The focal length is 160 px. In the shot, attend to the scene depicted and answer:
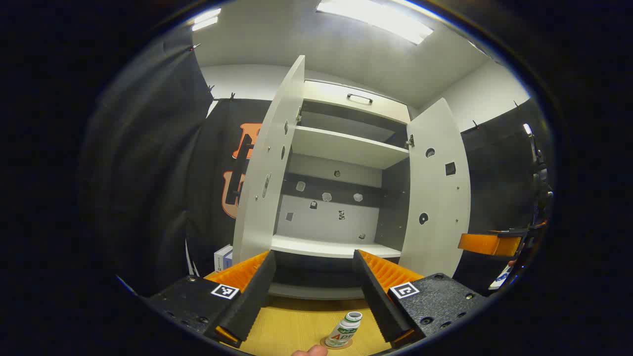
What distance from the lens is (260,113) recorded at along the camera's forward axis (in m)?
1.047

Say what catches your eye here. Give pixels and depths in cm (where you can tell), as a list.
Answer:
- cabinet (341, 148): 65.8 cm
- handled drawer (359, 99): 60.5 cm
- small box (222, 256): 43.2 cm
- small white bottle (345, 330)

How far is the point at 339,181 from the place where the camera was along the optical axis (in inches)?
30.96

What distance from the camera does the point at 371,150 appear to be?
622 millimetres

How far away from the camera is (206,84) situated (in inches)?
31.35

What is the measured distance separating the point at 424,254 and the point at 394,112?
670 millimetres

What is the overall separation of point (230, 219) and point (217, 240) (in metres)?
0.188

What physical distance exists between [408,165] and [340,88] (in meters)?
0.494

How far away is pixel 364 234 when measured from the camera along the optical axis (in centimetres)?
74.8

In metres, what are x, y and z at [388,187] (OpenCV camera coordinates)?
(0.364, 0.043, 0.722)

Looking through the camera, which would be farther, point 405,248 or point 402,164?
point 402,164

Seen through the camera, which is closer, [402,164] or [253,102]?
[402,164]

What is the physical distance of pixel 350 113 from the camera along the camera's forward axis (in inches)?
24.81

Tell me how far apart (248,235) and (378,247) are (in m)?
0.582

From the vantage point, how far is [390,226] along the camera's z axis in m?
0.617

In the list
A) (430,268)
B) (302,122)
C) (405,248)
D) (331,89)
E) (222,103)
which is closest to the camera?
(430,268)

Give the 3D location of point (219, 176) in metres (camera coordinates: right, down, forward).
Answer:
(-0.620, -0.028, 0.894)

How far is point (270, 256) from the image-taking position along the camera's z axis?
0.137 metres
